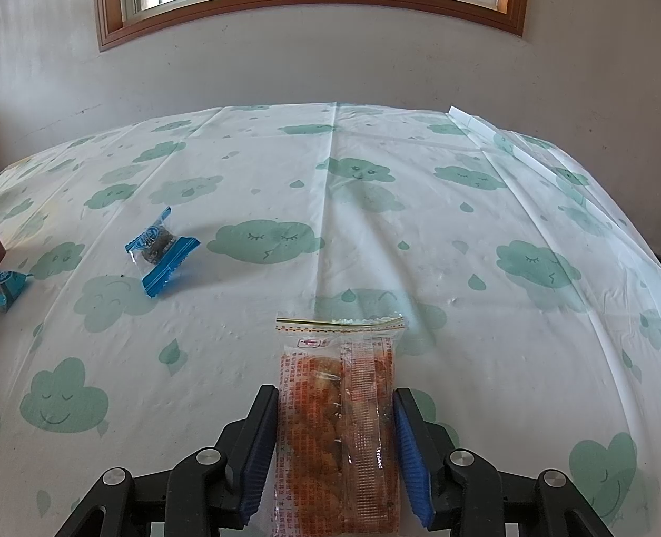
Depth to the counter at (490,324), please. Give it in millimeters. around 154 millimetres
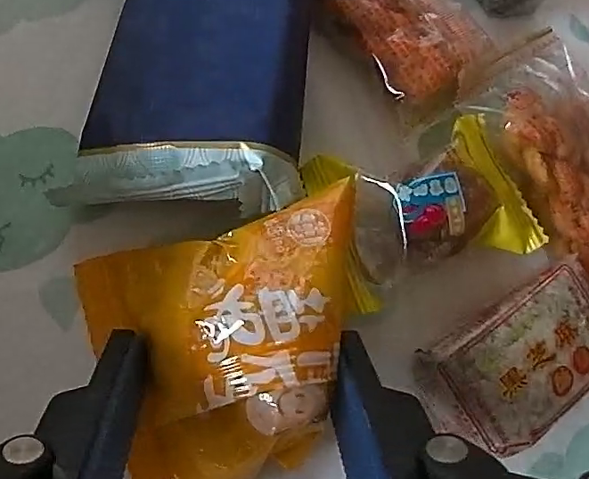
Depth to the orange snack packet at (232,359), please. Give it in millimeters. around 105 millimetres
